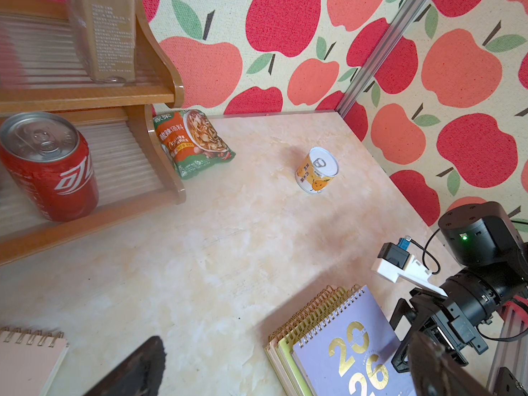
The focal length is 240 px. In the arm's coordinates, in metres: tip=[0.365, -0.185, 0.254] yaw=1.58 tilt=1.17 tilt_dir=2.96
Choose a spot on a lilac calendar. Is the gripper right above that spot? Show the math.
Lilac calendar: pixel (351, 366)
Going straight down, the gripper lands at: (192, 386)
Error right in the picture ≈ 0.179 m
Error up in the picture ≈ 0.019 m
Picture right, in the arm's axes = (cos(yaw), sin(yaw)) = (cos(1.58), sin(1.58)) = (-0.009, 1.000)
Picture up, in the arm's axes = (-sin(yaw), cos(yaw)) = (-1.000, -0.009)
Move = error right × picture right + error up × picture up = 0.179 × (-0.009, 1.000) + 0.019 × (-1.000, -0.009) = (-0.021, 0.179) m
Goal = tip + move = (0.365, -0.185) + (-0.021, 0.179) = (0.344, -0.006) m
Length of the move = √((-0.021)² + 0.179²) = 0.180 m
Lined up (within 0.02 m)? 0.180 ≥ 0.02, so no
